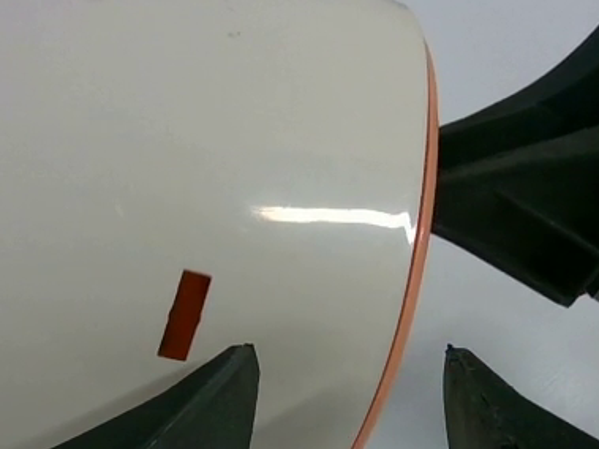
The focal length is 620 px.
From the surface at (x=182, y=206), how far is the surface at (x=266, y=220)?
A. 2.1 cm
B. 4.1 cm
A
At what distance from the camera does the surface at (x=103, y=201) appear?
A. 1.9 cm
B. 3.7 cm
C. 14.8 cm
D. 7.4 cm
C
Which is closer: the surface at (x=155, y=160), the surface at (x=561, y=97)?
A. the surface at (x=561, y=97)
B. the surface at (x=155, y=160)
B
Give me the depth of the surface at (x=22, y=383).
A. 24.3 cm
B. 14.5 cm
B
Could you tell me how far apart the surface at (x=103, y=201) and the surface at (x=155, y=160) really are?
1.5 cm.
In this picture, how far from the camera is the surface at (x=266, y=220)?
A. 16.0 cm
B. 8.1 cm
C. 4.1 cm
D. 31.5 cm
A
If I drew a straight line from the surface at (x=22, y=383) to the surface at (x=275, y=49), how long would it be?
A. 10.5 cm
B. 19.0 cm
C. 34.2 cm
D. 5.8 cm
A
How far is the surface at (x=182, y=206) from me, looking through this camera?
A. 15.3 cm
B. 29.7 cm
A
